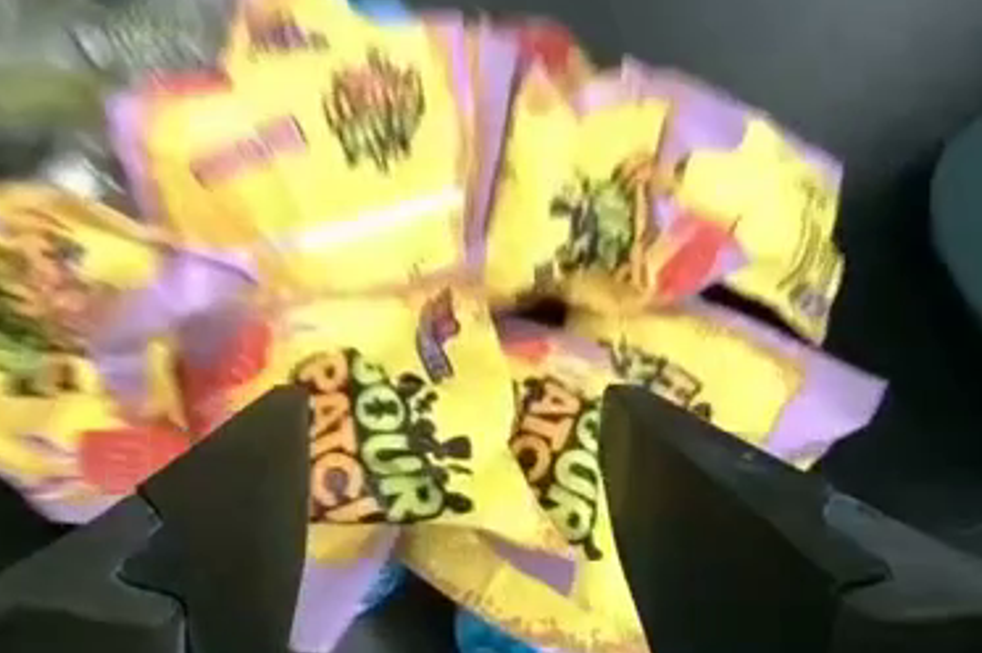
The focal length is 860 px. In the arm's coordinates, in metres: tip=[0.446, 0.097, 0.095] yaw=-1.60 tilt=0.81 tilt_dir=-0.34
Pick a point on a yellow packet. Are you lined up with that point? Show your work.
Yellow packet: at (398, 433)
Spot straight below the gripper: (362, 476)
Error right in the picture ≈ 0.006 m
Error up in the picture ≈ 0.007 m
Picture right, in the arm's axes = (cos(yaw), sin(yaw)) = (cos(-1.60), sin(-1.60)) = (-0.029, -1.000)
Picture up, in the arm's axes = (-sin(yaw), cos(yaw)) = (1.000, -0.029)
Move = error right × picture right + error up × picture up = 0.006 × (-0.029, -1.000) + 0.007 × (1.000, -0.029) = (0.007, -0.006) m
New position = tip + move = (0.446, 0.097) + (0.007, -0.006) = (0.453, 0.091) m
Distance to move = √(0.007² + (-0.006)²) = 0.009 m
Lined up (within 0.02 m)? 0.009 < 0.02, so yes
